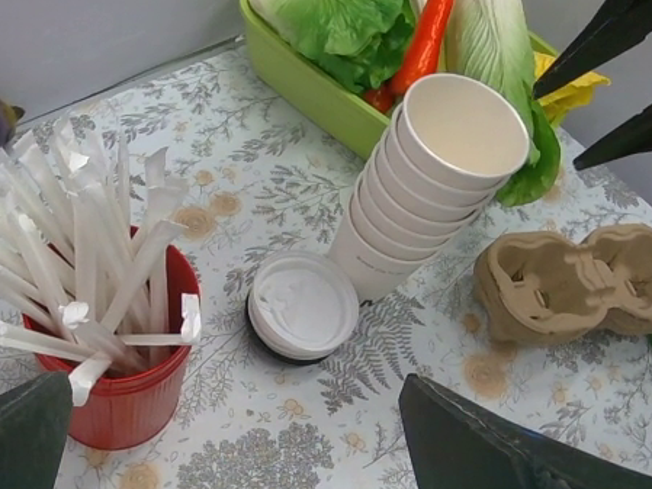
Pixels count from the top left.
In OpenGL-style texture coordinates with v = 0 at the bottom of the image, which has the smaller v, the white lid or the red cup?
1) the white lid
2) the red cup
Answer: 2
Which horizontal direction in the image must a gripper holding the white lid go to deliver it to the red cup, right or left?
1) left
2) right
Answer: 1
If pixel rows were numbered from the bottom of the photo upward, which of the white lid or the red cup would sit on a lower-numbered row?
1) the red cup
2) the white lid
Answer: 1
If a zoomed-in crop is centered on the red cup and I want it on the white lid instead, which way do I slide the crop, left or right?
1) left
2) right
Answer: 2
